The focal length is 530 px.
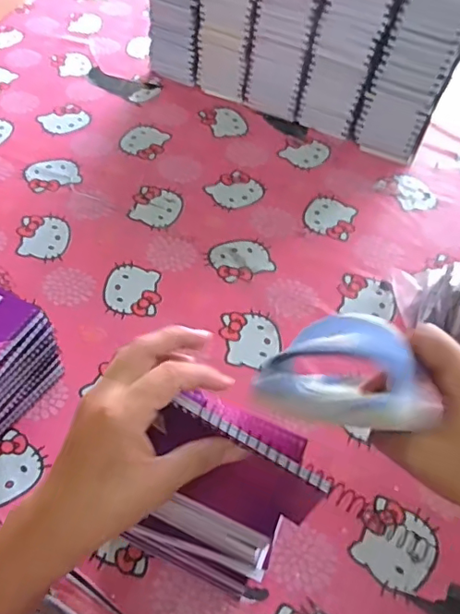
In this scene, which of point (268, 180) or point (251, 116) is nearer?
point (268, 180)

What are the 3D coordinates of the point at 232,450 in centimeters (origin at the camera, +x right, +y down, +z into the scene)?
(0.0, 8.5, 31.4)

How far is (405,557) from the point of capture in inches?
20.48

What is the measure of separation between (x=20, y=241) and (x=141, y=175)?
0.215 m

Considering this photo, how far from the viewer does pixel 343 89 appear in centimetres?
86.2

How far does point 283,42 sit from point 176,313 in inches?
18.88

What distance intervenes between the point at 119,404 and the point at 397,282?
20.74 inches

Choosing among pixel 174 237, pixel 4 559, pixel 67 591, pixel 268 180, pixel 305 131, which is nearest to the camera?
pixel 4 559

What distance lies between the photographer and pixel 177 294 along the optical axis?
0.685m

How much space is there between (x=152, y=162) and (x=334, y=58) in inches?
12.27

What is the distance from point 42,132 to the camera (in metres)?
0.868

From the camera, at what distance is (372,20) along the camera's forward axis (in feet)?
2.526

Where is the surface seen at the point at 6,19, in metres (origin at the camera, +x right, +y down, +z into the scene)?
(-0.447, -0.571, 1.048)

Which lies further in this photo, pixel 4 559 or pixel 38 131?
pixel 38 131

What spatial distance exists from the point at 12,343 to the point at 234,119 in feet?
1.980

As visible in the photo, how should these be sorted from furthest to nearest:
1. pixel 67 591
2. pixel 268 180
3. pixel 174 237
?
pixel 268 180, pixel 174 237, pixel 67 591

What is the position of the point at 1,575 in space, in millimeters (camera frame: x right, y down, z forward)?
(-126, 148, 276)

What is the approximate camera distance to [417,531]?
53.5cm

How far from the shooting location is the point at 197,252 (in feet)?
2.402

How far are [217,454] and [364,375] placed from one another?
0.095m

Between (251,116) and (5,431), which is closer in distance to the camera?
(5,431)

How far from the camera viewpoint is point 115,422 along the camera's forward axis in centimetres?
27.2

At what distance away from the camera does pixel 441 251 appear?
0.778m
